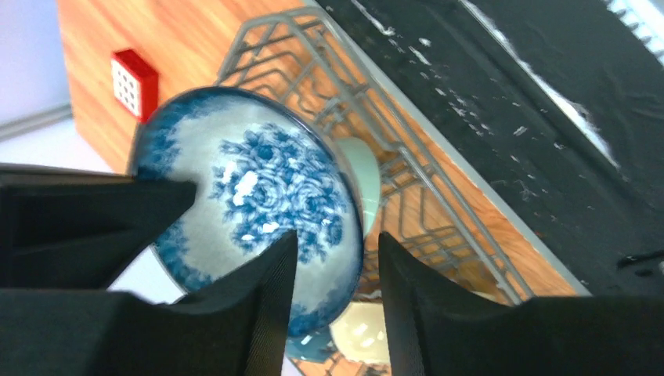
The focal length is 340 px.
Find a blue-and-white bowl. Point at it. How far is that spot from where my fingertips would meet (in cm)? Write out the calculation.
Where the fingertips would meet: at (336, 233), depth: about 14.9 cm
Blue-and-white bowl: at (222, 139), depth: about 17.3 cm
Ahead = object depth - fingertip depth = 17.3 - 14.9 = 2.4 cm
Right of the fingertips: about -5.8 cm
Down from the fingertips: about -4.5 cm
Straight-line distance = sqrt(ahead^2 + right^2 + down^2) = sqrt(2.4^2 + (-5.8)^2 + (-4.5)^2) = 7.7 cm
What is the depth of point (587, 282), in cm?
30.6
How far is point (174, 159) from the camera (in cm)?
16.9
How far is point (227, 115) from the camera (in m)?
0.16
